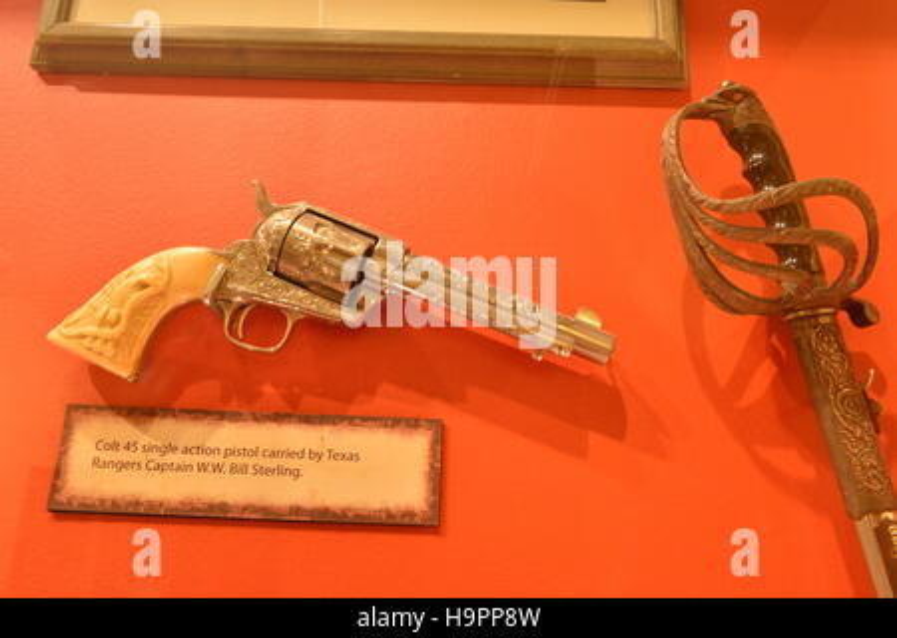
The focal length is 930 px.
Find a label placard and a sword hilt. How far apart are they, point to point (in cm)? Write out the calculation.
Label placard: at (248, 465), depth ≈ 44.6 cm
Sword hilt: at (770, 208), depth ≈ 42.3 cm
Gap across the image ≈ 27.1 cm
Depth gap = 44.6 − 42.3 = 2.3 cm
Total distance = √(gap across the image² + depth gap²) = √(27.1² + 2.3²) = 27.2 cm
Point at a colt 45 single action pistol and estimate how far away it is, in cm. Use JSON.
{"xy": [303, 288], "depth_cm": 45.8}
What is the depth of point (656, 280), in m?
0.488
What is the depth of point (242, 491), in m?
0.443
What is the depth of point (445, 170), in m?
0.507
